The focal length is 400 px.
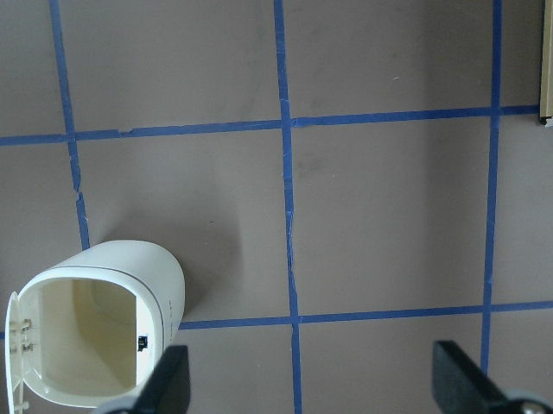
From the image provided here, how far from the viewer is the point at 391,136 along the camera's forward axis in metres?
0.452

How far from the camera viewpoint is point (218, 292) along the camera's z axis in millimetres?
484

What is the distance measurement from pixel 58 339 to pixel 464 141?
0.483 meters

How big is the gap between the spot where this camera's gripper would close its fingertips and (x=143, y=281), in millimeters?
237

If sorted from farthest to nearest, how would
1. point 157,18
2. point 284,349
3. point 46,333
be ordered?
point 284,349
point 157,18
point 46,333

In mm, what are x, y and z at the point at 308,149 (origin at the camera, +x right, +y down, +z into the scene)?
(31, -62, 454)

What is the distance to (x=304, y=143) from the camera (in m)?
0.453

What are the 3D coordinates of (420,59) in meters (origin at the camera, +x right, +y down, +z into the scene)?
(0.152, -0.159, 0.436)

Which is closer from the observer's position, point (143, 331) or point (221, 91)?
point (143, 331)

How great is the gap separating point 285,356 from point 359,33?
1.284 feet

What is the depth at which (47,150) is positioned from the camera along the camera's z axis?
1.476ft

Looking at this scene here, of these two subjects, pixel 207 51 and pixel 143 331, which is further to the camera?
pixel 207 51

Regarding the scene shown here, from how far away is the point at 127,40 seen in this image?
43.0 cm

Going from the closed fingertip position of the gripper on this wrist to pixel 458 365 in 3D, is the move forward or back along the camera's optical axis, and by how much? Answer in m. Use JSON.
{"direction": "back", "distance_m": 0.034}

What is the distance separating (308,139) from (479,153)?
0.648ft

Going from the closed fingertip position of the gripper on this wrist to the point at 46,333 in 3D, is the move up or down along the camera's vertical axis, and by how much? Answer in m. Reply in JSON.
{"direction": "down", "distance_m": 0.063}

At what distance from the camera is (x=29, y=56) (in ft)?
1.411

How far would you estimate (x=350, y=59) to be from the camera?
0.436m

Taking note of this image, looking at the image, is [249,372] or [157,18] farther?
[249,372]

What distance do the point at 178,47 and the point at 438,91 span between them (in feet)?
0.950

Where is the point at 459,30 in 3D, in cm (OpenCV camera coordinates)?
(19.2, -18.9, 43.1)

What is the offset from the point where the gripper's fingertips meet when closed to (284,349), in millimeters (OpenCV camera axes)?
(-7, 122, 340)

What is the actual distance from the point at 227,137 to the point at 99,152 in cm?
14.6

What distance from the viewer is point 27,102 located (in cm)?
44.0

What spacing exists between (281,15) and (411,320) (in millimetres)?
388

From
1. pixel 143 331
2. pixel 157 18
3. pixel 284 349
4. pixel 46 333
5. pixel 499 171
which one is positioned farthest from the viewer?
pixel 284 349

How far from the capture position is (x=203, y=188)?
1.514 feet
